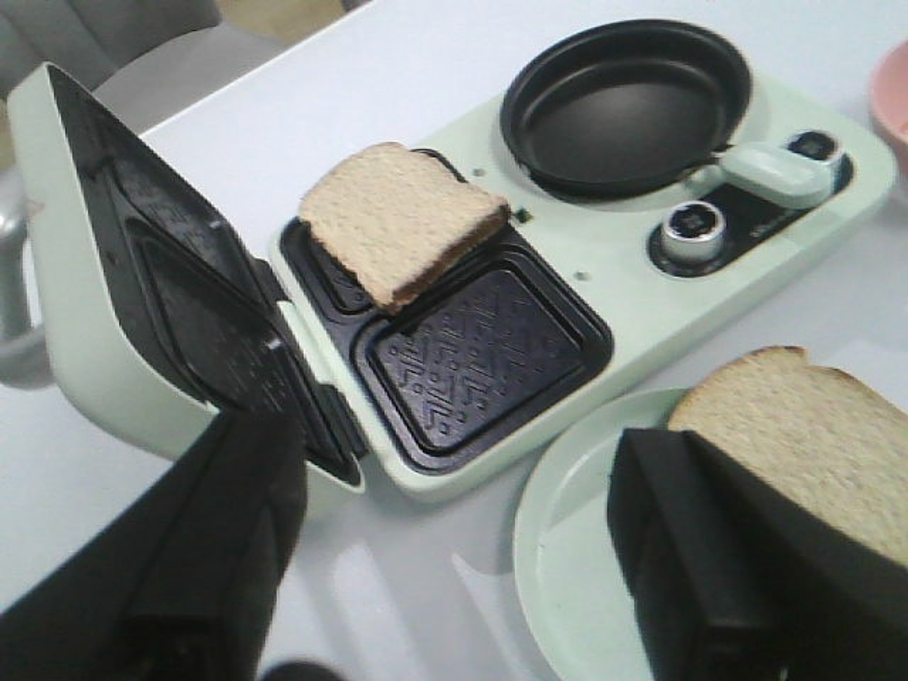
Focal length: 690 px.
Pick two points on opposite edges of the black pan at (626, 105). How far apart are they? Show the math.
Real span ≈ 16.3 cm
Edges: (508, 147), (746, 67)
Apparent span = sqrt((746 - 508)^2 + (147 - 67)^2) = 251 px
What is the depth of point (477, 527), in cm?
40.6
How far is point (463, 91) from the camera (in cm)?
64.6
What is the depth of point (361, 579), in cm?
40.6
